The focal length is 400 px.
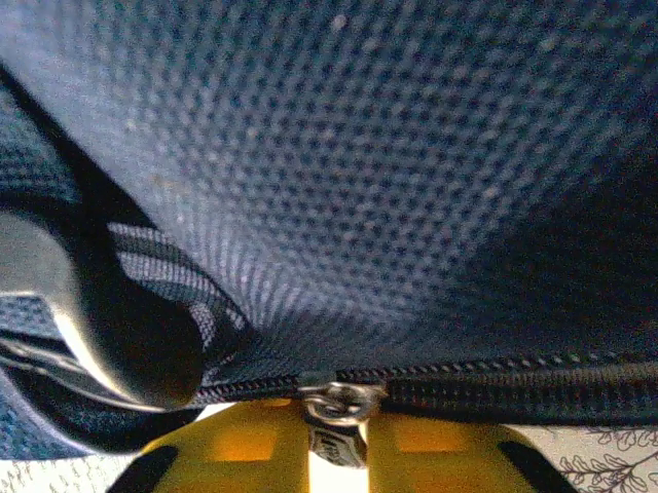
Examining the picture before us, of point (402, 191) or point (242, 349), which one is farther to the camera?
point (242, 349)

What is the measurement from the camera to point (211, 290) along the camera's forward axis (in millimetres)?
68

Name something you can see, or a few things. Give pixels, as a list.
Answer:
- closed black zipper [494, 375]

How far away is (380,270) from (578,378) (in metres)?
0.045

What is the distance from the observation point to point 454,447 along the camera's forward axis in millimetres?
68

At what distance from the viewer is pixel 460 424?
7.3 centimetres

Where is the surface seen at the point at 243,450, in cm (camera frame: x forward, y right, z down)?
(7.1, -1.6, 3.6)

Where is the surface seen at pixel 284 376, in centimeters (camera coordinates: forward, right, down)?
(7.8, -0.9, 2.5)

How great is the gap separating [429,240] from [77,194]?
51 mm

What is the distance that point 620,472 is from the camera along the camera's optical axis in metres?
0.105

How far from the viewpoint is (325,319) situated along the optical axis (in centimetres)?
6.1

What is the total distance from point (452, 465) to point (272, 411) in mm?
33

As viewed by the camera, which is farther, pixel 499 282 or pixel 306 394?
pixel 306 394

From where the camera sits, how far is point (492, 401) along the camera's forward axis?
72 millimetres

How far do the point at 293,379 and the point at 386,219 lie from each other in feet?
0.140

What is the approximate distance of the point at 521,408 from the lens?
72 mm

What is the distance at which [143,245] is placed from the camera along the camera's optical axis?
64 millimetres
